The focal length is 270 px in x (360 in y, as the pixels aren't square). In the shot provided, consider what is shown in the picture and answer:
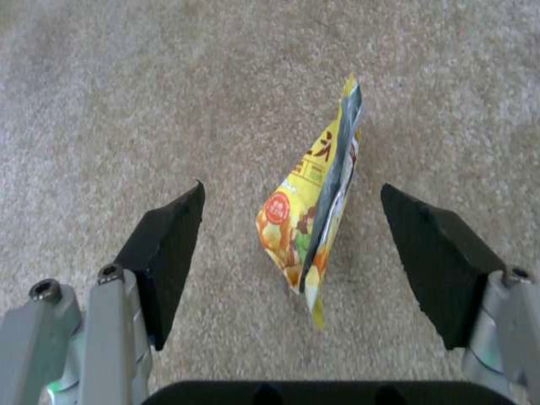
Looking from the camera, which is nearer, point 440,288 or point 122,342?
point 122,342

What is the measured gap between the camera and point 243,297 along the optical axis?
0.187 metres

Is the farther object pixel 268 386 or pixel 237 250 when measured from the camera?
pixel 237 250

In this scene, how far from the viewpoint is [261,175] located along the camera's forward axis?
207mm

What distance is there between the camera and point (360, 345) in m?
0.158

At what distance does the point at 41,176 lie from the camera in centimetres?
28.9

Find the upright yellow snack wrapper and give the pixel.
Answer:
[311, 216]

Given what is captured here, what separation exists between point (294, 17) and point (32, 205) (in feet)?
0.980

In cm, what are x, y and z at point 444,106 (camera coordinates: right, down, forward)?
(11.5, -4.8, 17.9)

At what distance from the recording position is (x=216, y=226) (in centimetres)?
20.8

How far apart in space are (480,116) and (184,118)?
22.5 centimetres

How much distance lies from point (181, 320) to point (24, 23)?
1.460 feet

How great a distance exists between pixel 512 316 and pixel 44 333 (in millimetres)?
122

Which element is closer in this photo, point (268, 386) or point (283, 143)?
point (268, 386)

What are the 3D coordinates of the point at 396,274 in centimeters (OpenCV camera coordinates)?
(7.5, 3.2, 16.2)

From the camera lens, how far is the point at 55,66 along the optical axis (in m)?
0.342

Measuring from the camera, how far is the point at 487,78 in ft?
0.572

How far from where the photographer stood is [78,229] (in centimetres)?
25.2
